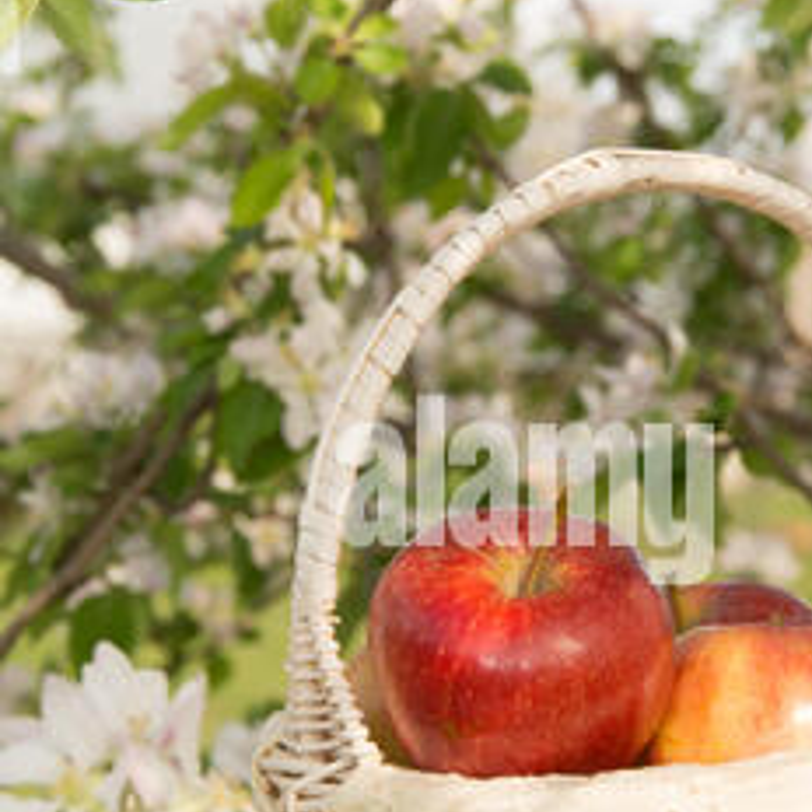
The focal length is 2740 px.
Let me know whether the red apple seen at (x=523, y=649) exceeds 8 inches in width. (yes/no)
Answer:
no
What depth would a depth sensor at the camera report for the basket rim seen at (x=691, y=803)? (in inches) A rough figure will do. Leave out the unit.
Answer:
26
